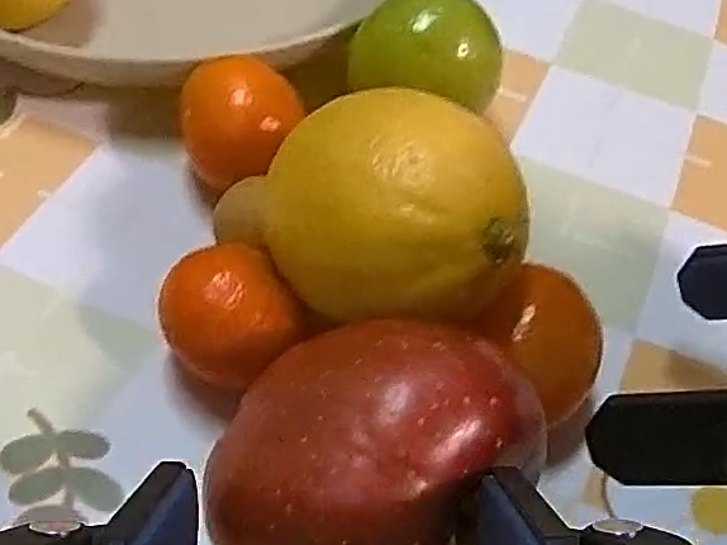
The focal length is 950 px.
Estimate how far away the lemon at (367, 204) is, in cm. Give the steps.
Real span ≈ 6.0 cm
Edges: (265, 206), (526, 201)
Span in pixels = sqrt((526 - 265)^2 + (206 - 201)^2) = 261 px
Depth = focal length * real span / span in pixels = 950 * 6.0 / 261 = 21.8 cm
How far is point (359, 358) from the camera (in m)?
0.162
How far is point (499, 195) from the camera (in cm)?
21.2
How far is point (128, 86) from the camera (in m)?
0.300
